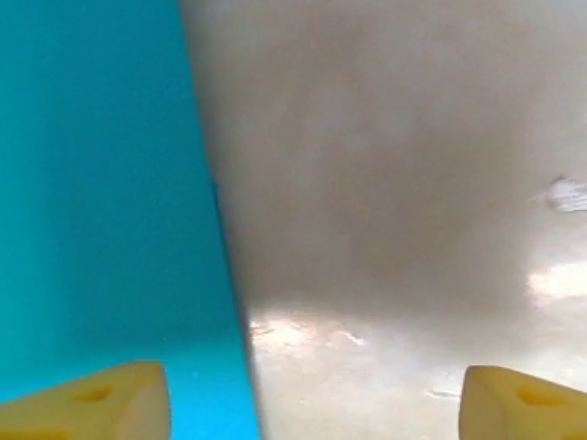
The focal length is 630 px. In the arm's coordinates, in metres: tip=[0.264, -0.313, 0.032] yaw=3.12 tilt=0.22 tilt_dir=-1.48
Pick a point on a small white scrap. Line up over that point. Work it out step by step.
Small white scrap: at (567, 194)
Going straight down, the gripper lands at: (316, 333)
Gap right in the image ≈ 0.041 m
Gap up in the image ≈ 0.028 m
Image right, in the arm's axes = (cos(yaw), sin(yaw)) = (cos(3.12), sin(3.12)) = (-1.000, 0.022)
Image up, in the arm's axes = (-sin(yaw), cos(yaw)) = (-0.022, -1.000)
Move = gap right × image right + gap up × image up = 0.041 × (-1.000, 0.022) + 0.028 × (-0.022, -1.000) = (-0.042, -0.027) m
Goal = tip + move = (0.264, -0.313) + (-0.042, -0.027) = (0.222, -0.340) m
Length of the move = √((-0.042)² + (-0.027)²) = 0.050 m
Lined up before the move (within 0.02 m)? 0.050 ≥ 0.02, so no
